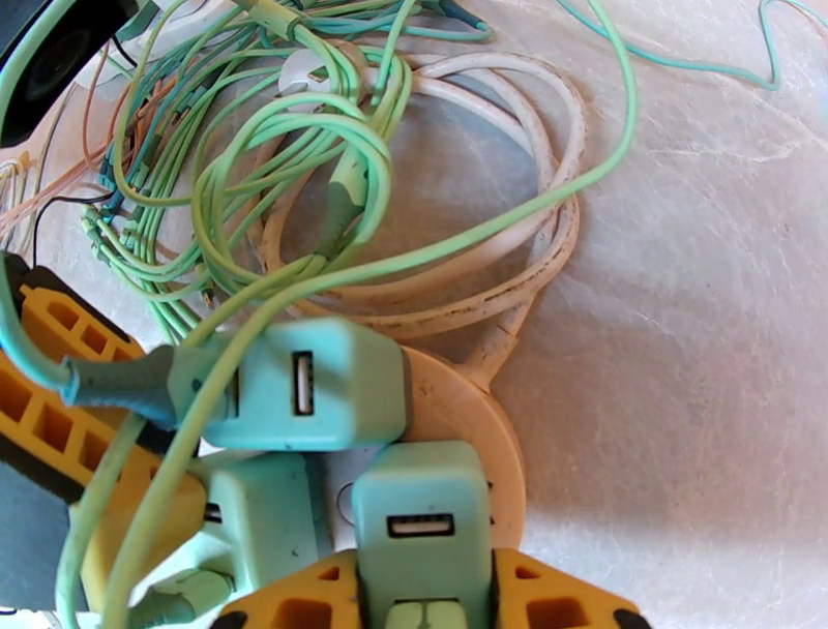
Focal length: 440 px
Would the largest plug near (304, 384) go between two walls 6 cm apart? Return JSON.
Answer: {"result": true}
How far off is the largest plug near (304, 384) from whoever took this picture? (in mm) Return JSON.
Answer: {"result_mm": 82}
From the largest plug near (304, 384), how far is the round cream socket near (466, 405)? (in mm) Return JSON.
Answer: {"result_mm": 42}
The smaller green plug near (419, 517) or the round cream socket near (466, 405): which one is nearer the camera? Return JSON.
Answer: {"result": "smaller green plug"}
